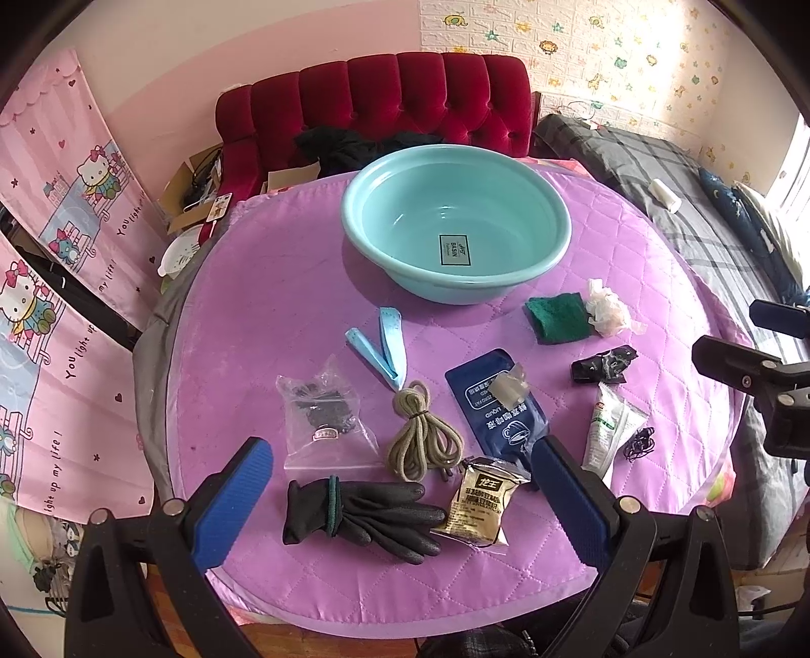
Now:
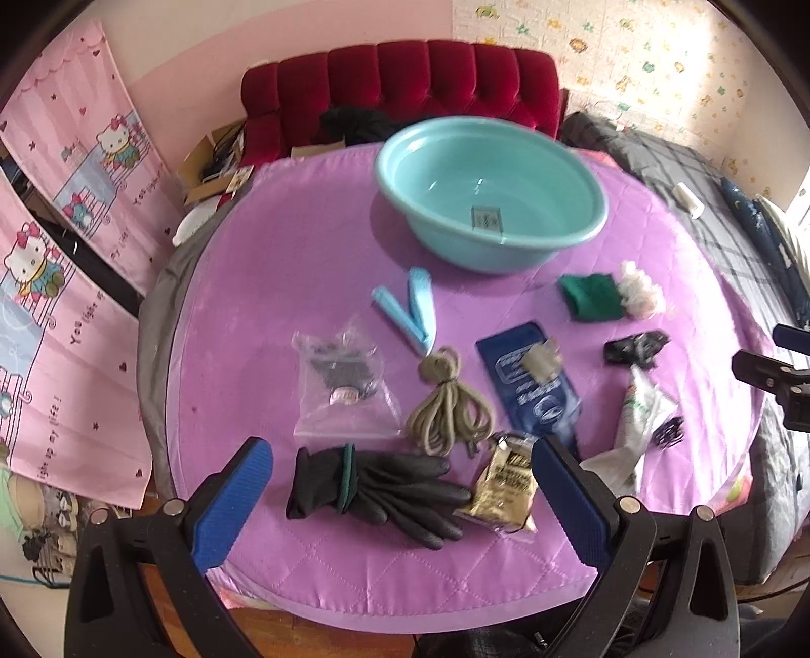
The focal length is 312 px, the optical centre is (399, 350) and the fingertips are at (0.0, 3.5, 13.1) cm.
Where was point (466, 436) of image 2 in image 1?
[438, 463]
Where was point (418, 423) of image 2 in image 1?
[394, 454]
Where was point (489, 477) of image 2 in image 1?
[460, 499]
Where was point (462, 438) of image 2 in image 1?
[434, 465]
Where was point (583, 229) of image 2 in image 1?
[546, 257]
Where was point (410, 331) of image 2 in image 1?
[382, 370]
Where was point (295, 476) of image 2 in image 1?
[288, 506]
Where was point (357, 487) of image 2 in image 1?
[343, 514]
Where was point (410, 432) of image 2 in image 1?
[387, 462]
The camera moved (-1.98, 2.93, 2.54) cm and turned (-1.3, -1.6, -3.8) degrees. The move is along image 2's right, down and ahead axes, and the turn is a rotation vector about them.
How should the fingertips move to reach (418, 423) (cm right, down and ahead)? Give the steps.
Same point in image 1: (394, 454)
Lens distortion: too large to triangulate
Depth ≈ 26.1 cm
Right of the camera ≈ 1.7 cm
Down from the camera ≈ 6.3 cm
Offset = (right, down, depth) − fingertips = (1.7, 6.3, 26.1) − (0.0, 3.5, 13.1) = (1.7, 2.8, 13.0) cm
Between the fingers? no
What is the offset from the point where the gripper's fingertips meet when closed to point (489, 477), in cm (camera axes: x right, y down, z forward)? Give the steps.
Same point in image 1: (460, 499)
Lens distortion: too large to triangulate
Depth ≈ 23.5 cm
Right of the camera ≈ 7.4 cm
Down from the camera ≈ 10.5 cm
Offset = (right, down, depth) − fingertips = (7.4, 10.5, 23.5) − (0.0, 3.5, 13.1) = (7.4, 7.0, 10.4) cm
Between the fingers? no
